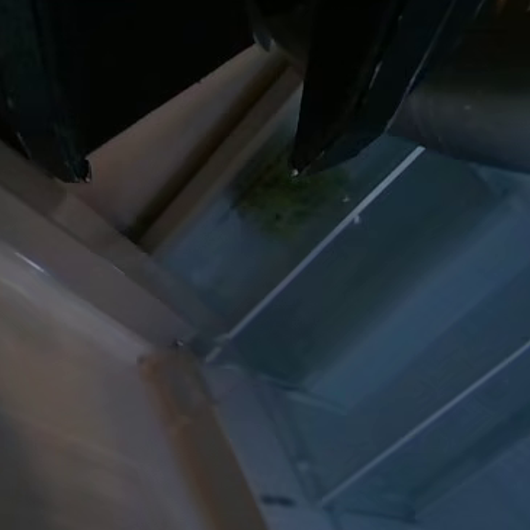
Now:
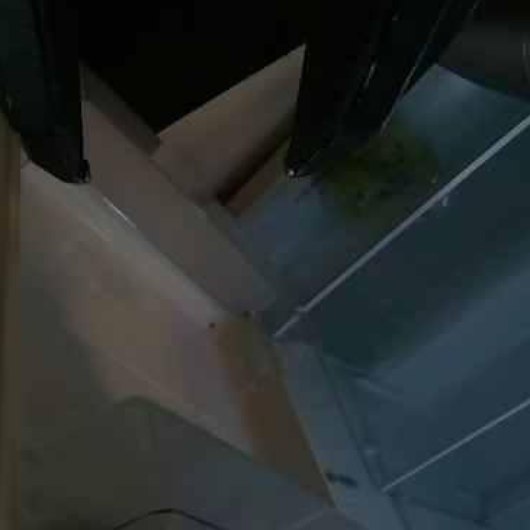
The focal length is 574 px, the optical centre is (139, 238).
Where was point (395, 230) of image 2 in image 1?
[313, 250]
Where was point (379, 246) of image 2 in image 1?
[299, 266]
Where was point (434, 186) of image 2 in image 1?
[347, 206]
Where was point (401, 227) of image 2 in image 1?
[318, 247]
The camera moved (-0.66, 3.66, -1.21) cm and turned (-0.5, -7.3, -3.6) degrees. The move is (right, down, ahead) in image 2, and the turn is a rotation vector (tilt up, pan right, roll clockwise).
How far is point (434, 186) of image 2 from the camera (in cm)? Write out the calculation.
Same point in image 1: (347, 206)
Lens distortion: small
Corrected for the turn = (347, 206) rotated by (0.5, 7.3, 3.6) degrees = (436, 215)
Parallax in y = 215 - 186 = 29 px
Pixels from centre = 215 - 238 = -23 px
Depth = (focal length * move down - pixels from centre * move ahead) / parallax = (574 * 3.66 - (-23) * (-1.21)) / 29 = (2100.84 - 27.83) / 29 = 2073.01 / 29 = 71.5 cm
